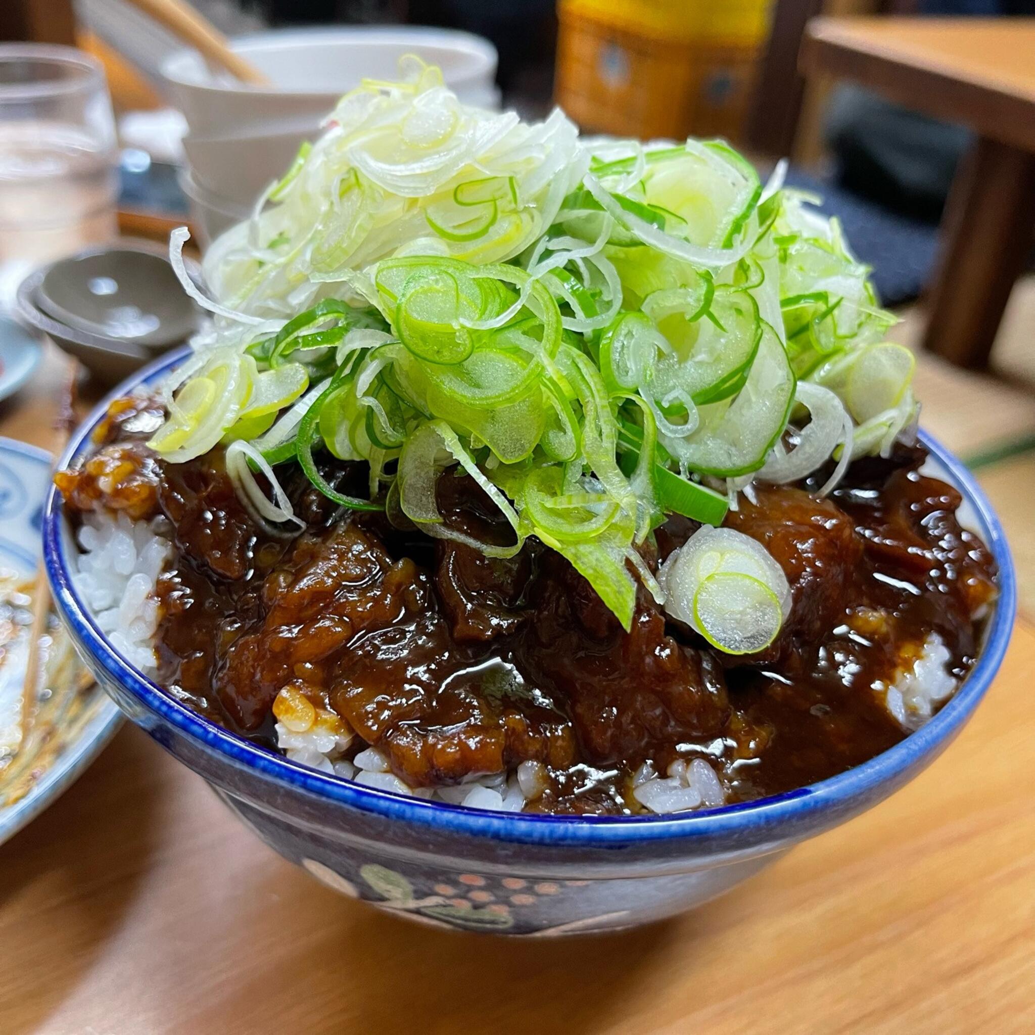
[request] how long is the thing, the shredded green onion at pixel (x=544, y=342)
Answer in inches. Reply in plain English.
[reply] Along its longest axis, the shredded green onion at pixel (x=544, y=342) measures 5.1in.
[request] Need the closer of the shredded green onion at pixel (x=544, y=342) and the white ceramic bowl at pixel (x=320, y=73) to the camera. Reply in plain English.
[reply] When the shredded green onion at pixel (x=544, y=342) and the white ceramic bowl at pixel (x=320, y=73) are compared by distance to the camera, the closer is the shredded green onion.
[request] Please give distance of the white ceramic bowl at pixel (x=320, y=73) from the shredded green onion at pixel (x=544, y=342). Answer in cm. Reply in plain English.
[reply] Straight-line distance, the white ceramic bowl at pixel (x=320, y=73) to the shredded green onion at pixel (x=544, y=342): 32.2cm.
